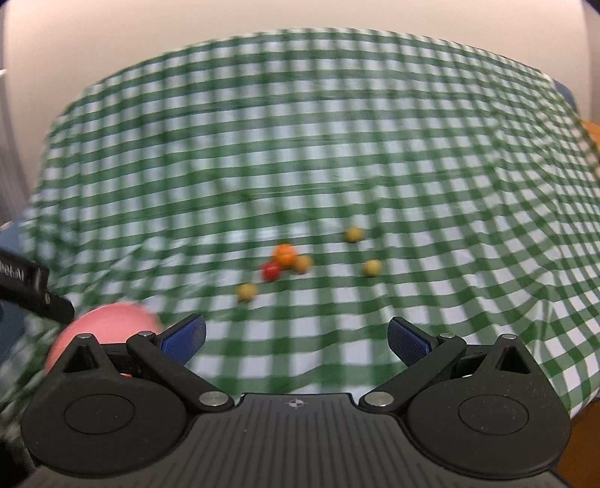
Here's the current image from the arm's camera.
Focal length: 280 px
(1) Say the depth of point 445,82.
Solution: about 571 mm
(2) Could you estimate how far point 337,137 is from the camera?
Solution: about 583 mm
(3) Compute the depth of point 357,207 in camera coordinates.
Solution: about 546 mm
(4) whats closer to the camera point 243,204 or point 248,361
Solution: point 248,361
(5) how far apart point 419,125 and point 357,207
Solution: about 270 mm
